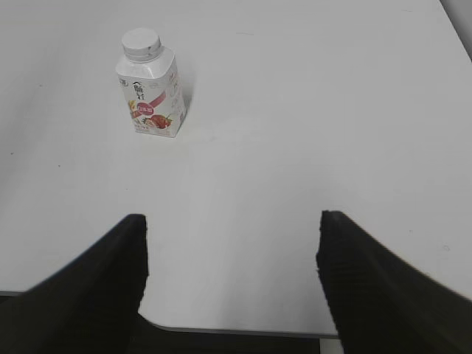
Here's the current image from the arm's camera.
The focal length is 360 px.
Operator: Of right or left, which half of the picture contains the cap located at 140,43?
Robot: Left.
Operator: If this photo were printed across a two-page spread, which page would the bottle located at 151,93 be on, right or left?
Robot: Left.
